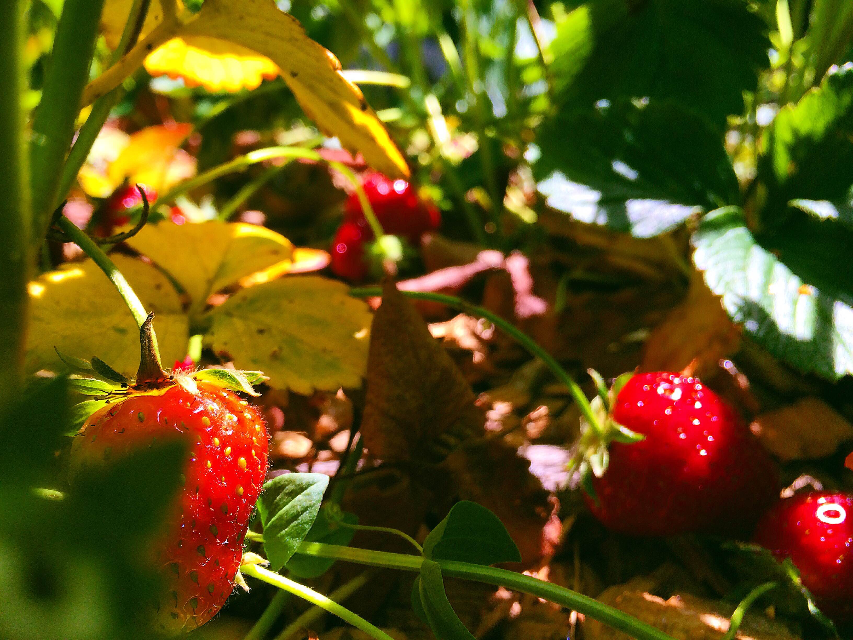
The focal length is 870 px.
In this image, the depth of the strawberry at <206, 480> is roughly 11.2 cm.
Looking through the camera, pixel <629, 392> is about 15.1 cm away.
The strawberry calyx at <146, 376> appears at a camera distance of 12.1 cm.
